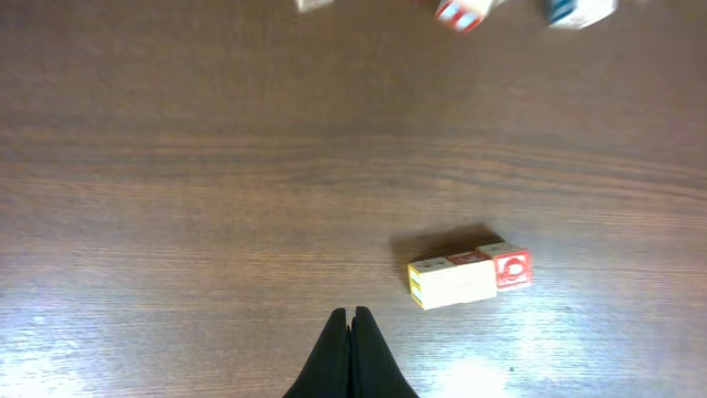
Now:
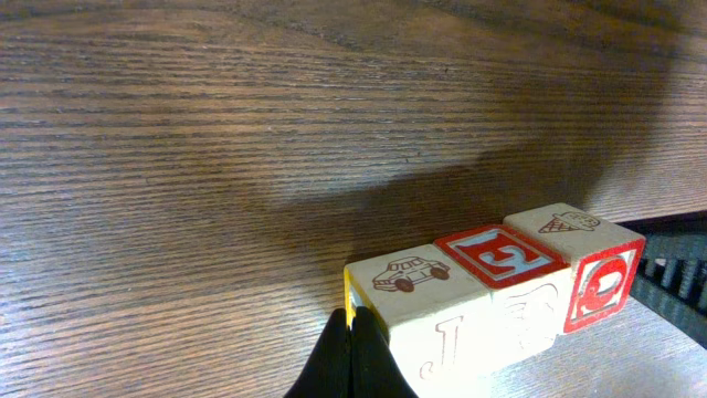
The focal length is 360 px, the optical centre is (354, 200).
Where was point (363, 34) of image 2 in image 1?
[420, 185]
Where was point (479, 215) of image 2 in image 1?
[466, 250]
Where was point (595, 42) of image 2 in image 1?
[511, 186]
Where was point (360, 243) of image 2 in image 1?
[417, 254]
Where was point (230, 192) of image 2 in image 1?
[376, 229]
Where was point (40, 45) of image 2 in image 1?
[341, 188]
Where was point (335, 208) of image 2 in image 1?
[408, 239]
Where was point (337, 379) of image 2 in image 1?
on the gripper
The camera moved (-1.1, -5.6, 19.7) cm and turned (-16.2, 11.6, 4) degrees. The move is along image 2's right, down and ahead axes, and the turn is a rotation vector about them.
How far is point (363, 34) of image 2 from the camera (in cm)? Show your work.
Same point in image 1: (420, 185)
Lens distortion: small
Without the rotation = (420, 185) rotated by (16.2, -11.6, -4) degrees = (343, 78)
Disparity in y = 78 - 34 = 44 px
Pixels from centre = 78 - 200 = -122 px
Depth = (focal length · move down - pixels from centre · move ahead) / disparity = (360 · (-5.6) - (-122) · 19.7) / 44 = (-2016 - (-2403.4)) / 44 = 387.4 / 44 = 8.8 cm
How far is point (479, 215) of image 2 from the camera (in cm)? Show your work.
Same point in image 1: (466, 250)
Lens distortion: small
Without the rotation = (466, 250) rotated by (16.2, -11.6, -4) degrees = (389, 142)
Disparity in x = 389 - 479 = -90 px
Pixels from centre = 389 - 354 = 35 px
Depth = (focal length · move right - pixels from centre · move ahead) / disparity = (360 · (-1.1) - 35 · 19.7) / (-90) = (-396 - 689.5) / (-90) = -1085.5 / (-90) = 12.1 cm
